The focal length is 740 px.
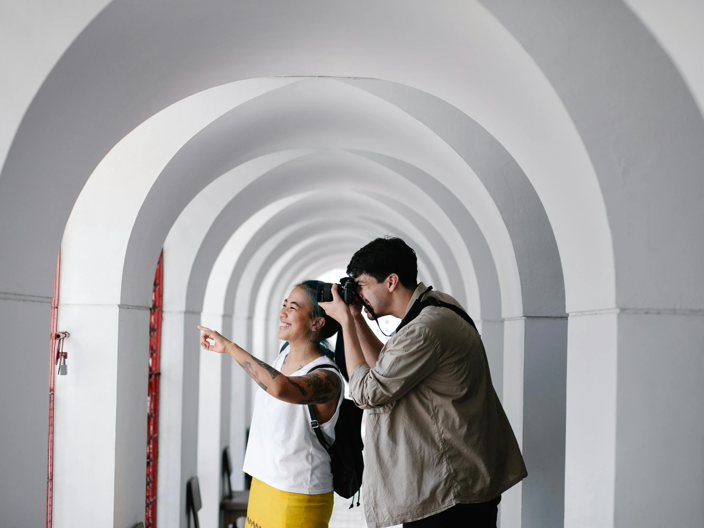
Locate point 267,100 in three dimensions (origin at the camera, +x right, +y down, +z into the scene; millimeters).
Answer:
(-588, -1135, 5141)

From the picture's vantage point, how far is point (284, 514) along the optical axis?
345cm

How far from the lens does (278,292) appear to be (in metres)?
16.2

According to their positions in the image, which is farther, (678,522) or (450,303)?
(450,303)

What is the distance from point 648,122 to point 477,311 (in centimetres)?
414

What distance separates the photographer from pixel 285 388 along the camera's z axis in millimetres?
3192

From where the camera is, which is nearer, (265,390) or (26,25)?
(26,25)

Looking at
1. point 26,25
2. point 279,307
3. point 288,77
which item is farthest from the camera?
point 279,307

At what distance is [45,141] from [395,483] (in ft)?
6.55

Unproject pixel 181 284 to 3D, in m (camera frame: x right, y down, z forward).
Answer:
(-1.76, 0.21, 7.63)

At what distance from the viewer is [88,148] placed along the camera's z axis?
3.44 metres

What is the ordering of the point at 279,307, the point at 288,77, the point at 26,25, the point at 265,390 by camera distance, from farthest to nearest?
the point at 279,307
the point at 288,77
the point at 265,390
the point at 26,25

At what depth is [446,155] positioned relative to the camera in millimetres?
5441

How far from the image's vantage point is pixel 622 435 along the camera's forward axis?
2.79 m

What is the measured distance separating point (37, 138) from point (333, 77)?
91.5 inches

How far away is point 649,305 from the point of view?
9.27ft

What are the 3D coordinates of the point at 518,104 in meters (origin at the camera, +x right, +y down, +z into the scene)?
(0.74, -0.71, 3.29)

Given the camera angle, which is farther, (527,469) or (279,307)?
(279,307)

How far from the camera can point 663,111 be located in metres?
2.80

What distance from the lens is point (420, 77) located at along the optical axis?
13.0ft

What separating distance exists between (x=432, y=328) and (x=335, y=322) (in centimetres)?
87

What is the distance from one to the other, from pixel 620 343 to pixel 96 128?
248 centimetres

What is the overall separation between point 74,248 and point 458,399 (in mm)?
3284
